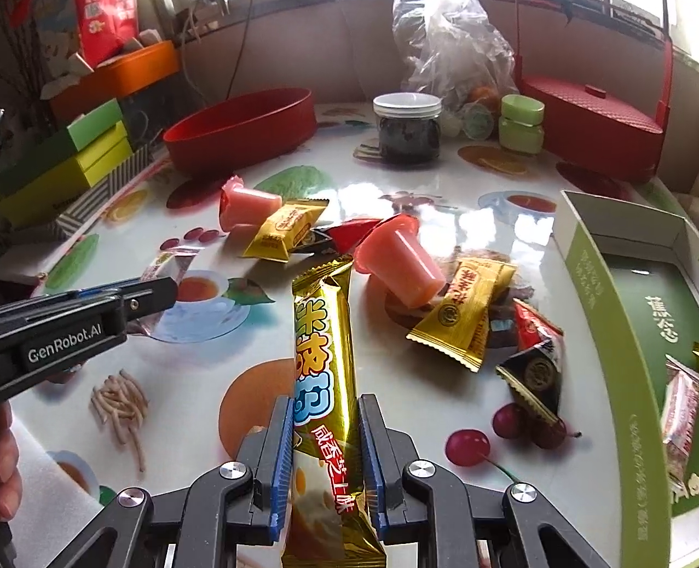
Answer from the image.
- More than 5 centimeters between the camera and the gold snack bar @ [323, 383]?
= Yes.
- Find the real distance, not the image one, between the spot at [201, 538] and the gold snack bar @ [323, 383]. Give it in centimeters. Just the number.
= 6.8
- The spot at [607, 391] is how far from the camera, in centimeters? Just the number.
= 13.4
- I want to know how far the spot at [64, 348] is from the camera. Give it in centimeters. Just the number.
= 7.5
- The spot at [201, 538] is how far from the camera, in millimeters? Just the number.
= 47
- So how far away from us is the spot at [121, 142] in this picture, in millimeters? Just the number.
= 456
